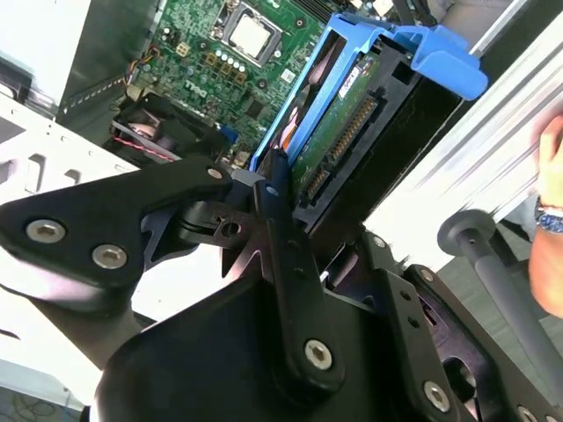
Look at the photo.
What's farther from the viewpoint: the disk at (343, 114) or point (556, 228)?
Point (556, 228)
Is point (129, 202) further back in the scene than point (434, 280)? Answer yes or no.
No
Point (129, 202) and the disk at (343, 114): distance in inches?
2.9 inches
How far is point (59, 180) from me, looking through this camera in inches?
18.8 inches
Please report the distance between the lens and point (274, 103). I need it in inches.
15.9 inches
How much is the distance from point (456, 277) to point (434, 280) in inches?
72.5 inches
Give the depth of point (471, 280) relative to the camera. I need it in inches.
68.5 inches
